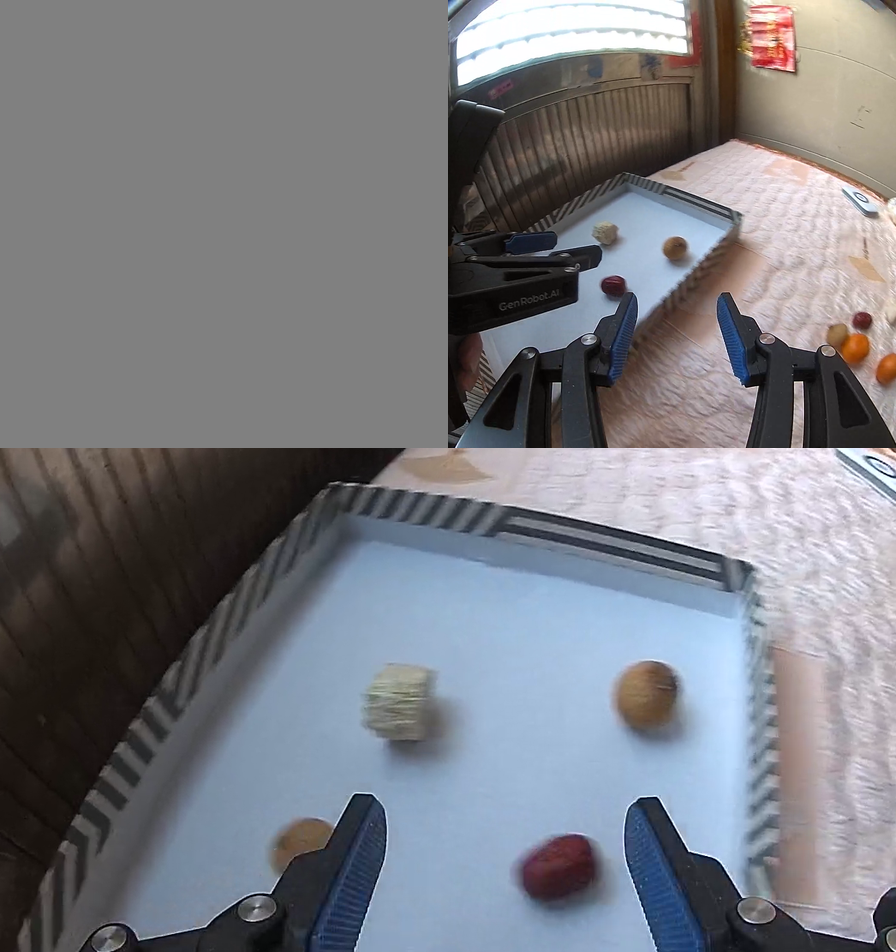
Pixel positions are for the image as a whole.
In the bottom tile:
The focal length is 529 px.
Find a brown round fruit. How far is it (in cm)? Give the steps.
Pixel: (645, 697)
Edges: (646, 661), (646, 732)
Apparent size = 732 - 661 = 71 px
True size: about 2.8 cm
Distance from the camera = focal length * true size / apparent size = 529 * 2.8 / 71 = 20.9 cm
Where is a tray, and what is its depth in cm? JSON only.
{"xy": [305, 569], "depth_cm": 25.0}
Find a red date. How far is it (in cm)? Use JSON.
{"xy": [556, 867], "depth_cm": 15.6}
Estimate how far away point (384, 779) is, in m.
0.191
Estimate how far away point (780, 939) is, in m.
0.067
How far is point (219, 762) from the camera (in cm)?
19.1
